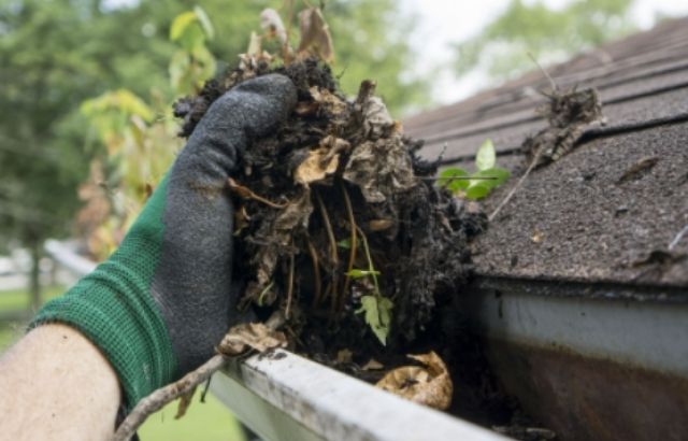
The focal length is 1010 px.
1. From the decaying leaf seen at column 378, row 152, how far is the clump of wet debris seen at column 341, row 218?
39mm.
2. Report the depth value at the decaying leaf seen at column 378, row 152.
500mm.
3. What's the depth to the clump of wet debris seen at column 341, row 218?
511mm.
4. Need depth of the glove cuff seen at column 124, row 309 from the camera.
494mm.
5. Distance, the green and gray work glove seen at column 176, row 252 to the glove cuff seen at column 124, row 309?
38mm.
6. How far into the scene is the green and gray work glove, counting from the camera?
507mm.
7. Give me the range from the camera to the surface at column 289, row 215.
496mm.
